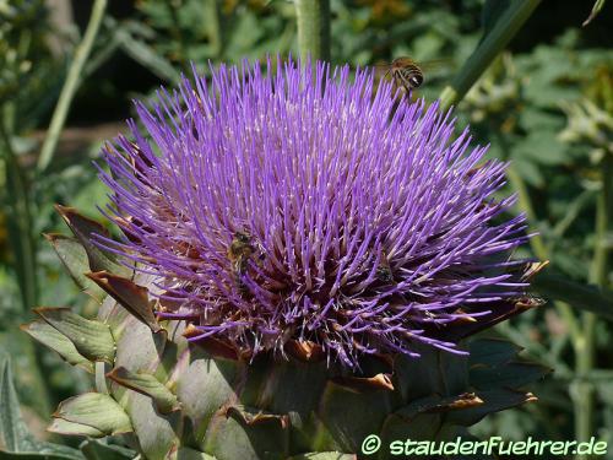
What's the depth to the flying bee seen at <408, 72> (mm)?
About 388 mm
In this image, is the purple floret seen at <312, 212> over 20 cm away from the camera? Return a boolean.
True
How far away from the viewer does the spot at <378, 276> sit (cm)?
About 32.7 cm
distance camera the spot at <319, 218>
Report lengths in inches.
About 13.0 in
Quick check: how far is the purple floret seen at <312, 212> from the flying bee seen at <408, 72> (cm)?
About 7.6 cm
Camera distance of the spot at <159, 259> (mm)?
About 327 mm
